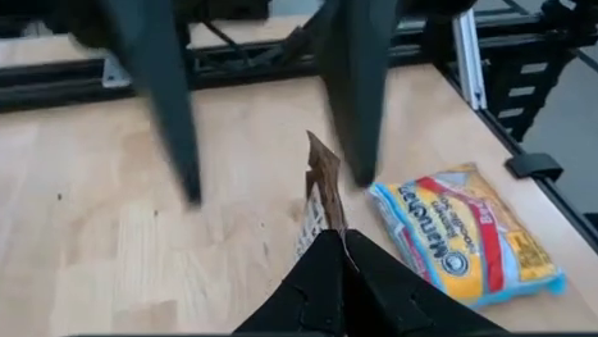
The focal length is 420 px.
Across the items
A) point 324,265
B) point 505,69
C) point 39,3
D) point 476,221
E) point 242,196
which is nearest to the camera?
point 324,265

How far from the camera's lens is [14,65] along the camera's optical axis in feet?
1.747

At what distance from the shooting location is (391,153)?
457 millimetres

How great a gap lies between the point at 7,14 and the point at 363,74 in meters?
0.115

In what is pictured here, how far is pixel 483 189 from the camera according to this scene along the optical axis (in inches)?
14.57

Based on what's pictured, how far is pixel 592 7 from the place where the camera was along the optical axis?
23.58 inches

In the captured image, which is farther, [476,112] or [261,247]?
[476,112]

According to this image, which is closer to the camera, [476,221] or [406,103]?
[476,221]

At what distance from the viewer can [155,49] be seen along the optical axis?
92mm

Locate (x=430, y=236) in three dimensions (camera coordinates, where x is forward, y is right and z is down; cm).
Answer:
(33.2, 10.6, 5.4)

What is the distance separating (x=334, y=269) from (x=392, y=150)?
39.4 centimetres

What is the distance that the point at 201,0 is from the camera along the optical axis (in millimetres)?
145

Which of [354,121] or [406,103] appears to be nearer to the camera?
[354,121]

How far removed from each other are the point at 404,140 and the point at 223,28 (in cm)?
32.2

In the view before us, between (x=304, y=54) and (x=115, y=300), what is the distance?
36.3 cm

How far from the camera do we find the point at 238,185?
0.416m

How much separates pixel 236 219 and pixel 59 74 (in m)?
0.317

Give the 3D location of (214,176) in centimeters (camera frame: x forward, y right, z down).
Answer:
(42.4, -8.6, 0.8)

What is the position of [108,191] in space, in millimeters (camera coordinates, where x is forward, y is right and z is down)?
(403, -187, 23)

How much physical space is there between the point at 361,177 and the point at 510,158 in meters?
0.417

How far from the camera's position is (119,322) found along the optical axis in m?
0.314

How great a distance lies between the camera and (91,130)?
18.32 inches

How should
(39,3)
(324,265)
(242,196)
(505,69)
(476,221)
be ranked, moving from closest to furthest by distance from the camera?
(324,265) < (39,3) < (476,221) < (242,196) < (505,69)
